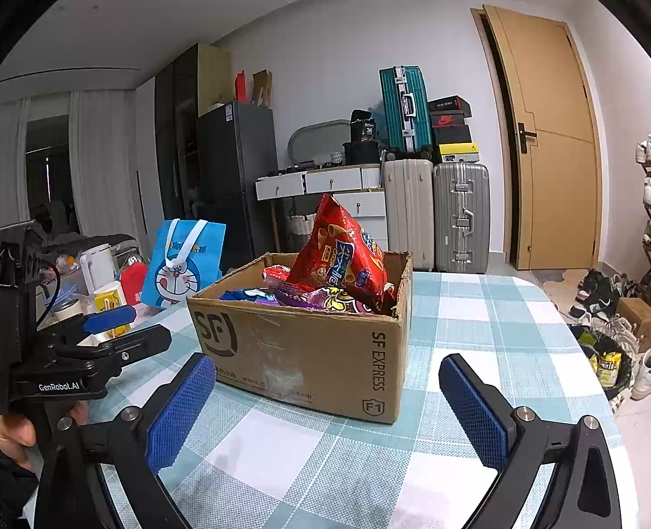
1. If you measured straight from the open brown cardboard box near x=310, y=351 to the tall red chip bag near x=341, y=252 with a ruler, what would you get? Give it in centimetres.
9
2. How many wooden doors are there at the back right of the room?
There is one wooden door.
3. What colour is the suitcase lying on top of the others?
Teal green
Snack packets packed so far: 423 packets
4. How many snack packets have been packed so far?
423 packets
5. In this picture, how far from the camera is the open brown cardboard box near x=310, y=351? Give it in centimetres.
22
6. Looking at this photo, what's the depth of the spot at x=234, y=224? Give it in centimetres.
241
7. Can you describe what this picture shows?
A two-armed gripper setup faces a checked tablecloth with an open cardboard box of snack packets on it, in a room with suitcases, a dark fridge and a wooden door.
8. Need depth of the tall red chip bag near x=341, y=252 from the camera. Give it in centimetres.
24
